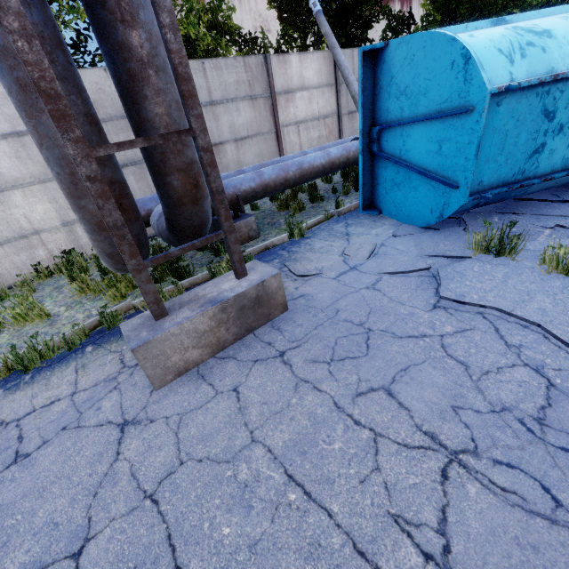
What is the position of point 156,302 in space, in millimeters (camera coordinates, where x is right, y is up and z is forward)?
(-1289, -184, 2875)

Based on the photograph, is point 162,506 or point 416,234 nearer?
point 162,506

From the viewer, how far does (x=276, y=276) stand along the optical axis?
3398 millimetres

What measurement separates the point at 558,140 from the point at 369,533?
216 inches

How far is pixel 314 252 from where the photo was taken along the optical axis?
5.08 meters

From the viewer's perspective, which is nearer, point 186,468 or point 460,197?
point 186,468

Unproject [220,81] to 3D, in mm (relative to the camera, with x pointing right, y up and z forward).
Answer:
(-1670, 5336, 7473)

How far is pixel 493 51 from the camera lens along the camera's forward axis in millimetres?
3525

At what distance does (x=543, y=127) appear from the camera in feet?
12.8

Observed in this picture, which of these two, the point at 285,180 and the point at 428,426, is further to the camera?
the point at 285,180

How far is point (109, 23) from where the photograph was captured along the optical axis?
2.45 metres

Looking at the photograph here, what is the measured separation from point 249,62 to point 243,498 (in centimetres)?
951

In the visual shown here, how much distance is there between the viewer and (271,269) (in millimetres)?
3467

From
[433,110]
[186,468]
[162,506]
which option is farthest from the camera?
[433,110]

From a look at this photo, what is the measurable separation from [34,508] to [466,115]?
596 centimetres

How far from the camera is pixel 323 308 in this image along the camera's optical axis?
3609mm

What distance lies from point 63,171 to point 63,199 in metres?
4.92

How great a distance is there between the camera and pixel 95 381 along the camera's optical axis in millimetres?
3205

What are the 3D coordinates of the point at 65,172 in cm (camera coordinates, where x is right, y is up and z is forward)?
(-198, 101, 257)

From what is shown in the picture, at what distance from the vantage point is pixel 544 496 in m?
1.66

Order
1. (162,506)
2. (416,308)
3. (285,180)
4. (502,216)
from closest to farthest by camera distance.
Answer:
1. (162,506)
2. (416,308)
3. (502,216)
4. (285,180)

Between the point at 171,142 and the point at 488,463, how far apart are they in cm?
380

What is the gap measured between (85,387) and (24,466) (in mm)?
827
